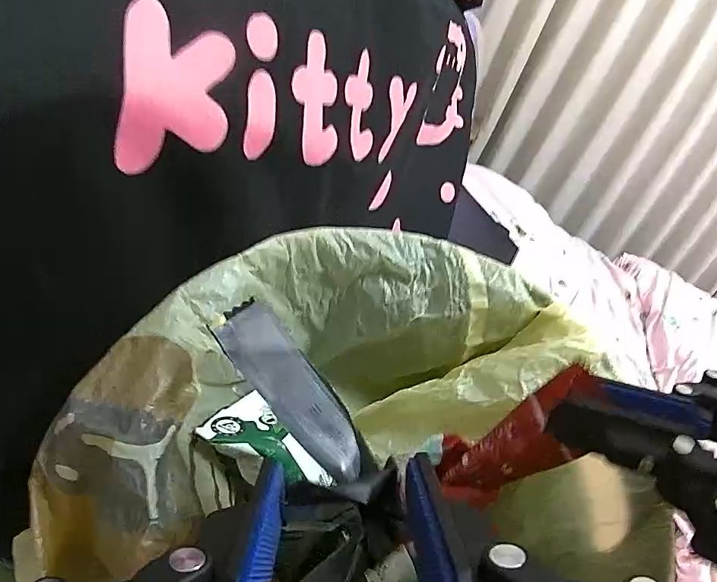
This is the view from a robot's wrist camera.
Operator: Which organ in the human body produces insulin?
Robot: The pancreas
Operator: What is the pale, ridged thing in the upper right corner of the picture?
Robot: It appears to be a curtain or blind hanging in vertical folds.
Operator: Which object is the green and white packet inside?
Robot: The green and white packet is inside the bin with the yellowish-green liner.
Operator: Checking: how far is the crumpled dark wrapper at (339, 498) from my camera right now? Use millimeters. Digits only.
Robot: 110
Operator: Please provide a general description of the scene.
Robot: A bin lined with a thin yellowish-green bag holds several discarded wrappers, and black and blue gripper parts reach in from the lower edge and the right side. Behind it is a black surface with pink lettering, while pale patterned fabric and vertical folds of light material appear on the right.
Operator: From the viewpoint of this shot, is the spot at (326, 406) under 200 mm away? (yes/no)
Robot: yes
